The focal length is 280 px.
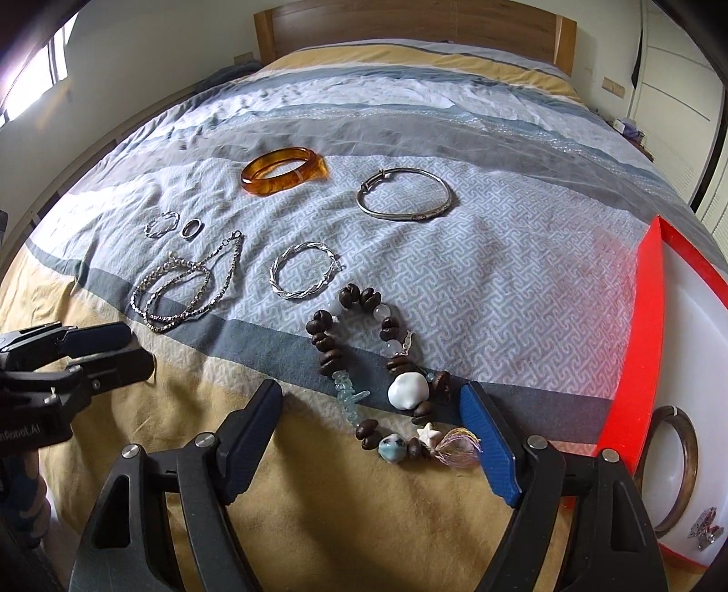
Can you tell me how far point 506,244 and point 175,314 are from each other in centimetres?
20.8

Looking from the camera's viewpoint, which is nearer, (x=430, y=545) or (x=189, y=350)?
(x=430, y=545)

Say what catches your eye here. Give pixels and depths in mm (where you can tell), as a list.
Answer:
- wooden bead bracelet (378, 364)
- bed (501, 283): 138 mm
- red jewelry box (637, 346)

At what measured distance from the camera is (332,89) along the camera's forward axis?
48.8 cm

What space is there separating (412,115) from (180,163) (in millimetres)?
332

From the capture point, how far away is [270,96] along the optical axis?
1.724ft

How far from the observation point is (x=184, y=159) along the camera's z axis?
296 mm

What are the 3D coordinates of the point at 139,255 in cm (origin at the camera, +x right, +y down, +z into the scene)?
(-19.9, -4.7, 17.8)

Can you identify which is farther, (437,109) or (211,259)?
(437,109)

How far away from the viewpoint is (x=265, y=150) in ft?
0.850

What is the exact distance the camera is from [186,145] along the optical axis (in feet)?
1.174

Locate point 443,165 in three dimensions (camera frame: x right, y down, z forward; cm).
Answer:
(6.2, -12.2, 20.9)

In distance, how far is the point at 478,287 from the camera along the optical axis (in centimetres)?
13.6

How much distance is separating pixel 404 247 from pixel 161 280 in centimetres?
17.0

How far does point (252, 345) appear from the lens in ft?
0.422

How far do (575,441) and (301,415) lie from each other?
12.1 cm

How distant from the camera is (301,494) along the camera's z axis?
88 millimetres

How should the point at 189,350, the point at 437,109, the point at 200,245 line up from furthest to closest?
the point at 437,109
the point at 200,245
the point at 189,350
